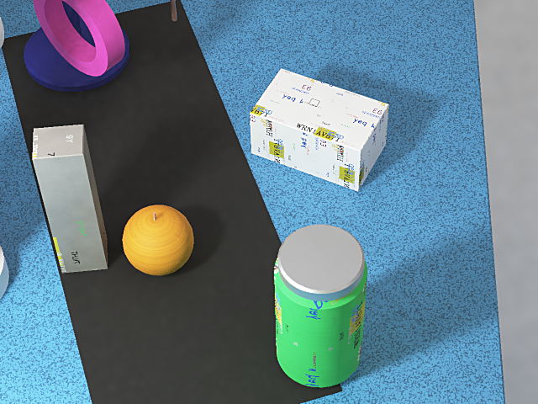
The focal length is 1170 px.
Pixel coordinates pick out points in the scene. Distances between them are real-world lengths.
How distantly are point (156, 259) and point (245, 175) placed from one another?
6.85 inches

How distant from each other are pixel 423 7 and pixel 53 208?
56.9cm

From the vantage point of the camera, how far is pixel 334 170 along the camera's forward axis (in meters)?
1.241

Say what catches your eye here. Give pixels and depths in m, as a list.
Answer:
- jar (319, 305): 0.990 m

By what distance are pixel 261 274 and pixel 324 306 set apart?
0.199 meters

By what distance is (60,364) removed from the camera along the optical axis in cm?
111.8

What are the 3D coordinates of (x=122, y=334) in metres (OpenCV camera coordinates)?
(-0.143, 0.129, 1.138)

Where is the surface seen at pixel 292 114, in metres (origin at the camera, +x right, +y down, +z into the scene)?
(0.024, -0.093, 1.235)

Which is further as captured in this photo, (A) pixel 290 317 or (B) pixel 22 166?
(B) pixel 22 166

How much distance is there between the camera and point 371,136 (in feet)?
3.999

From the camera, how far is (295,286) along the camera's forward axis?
0.984m

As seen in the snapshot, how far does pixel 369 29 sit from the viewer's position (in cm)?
141.2

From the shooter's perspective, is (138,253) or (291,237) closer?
(291,237)

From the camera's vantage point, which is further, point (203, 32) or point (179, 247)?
point (203, 32)

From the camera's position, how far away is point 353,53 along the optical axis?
138.7 centimetres

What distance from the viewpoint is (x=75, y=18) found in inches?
52.62

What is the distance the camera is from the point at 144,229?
1.139 m

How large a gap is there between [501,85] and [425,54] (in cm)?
106.7
